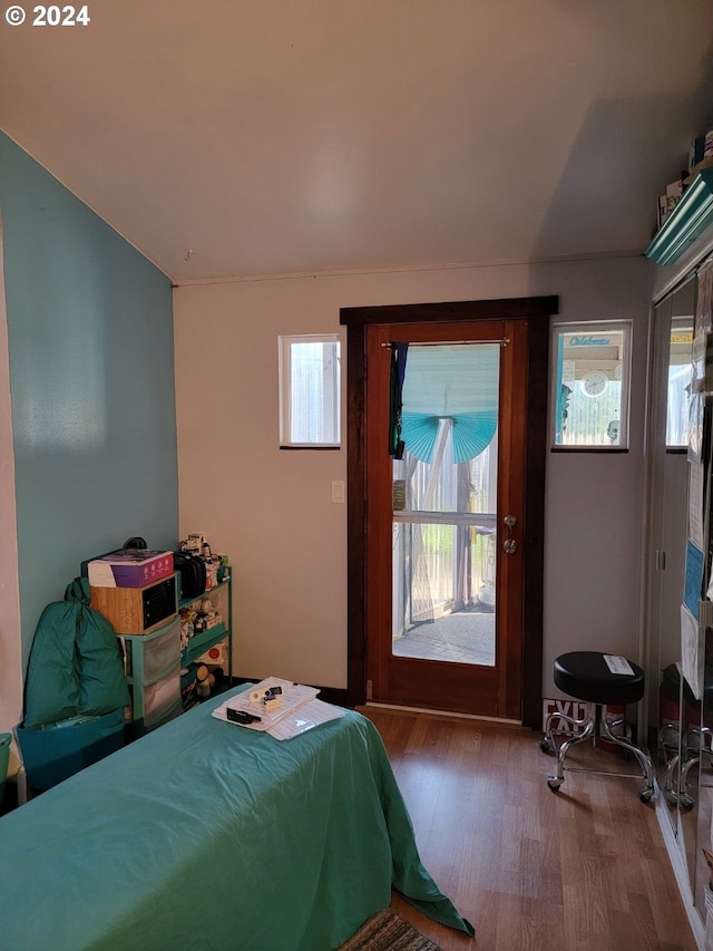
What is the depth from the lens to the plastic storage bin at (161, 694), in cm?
268.9
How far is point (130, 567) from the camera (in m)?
2.54
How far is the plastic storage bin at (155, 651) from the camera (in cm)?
262.9
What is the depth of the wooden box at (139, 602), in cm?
253.9
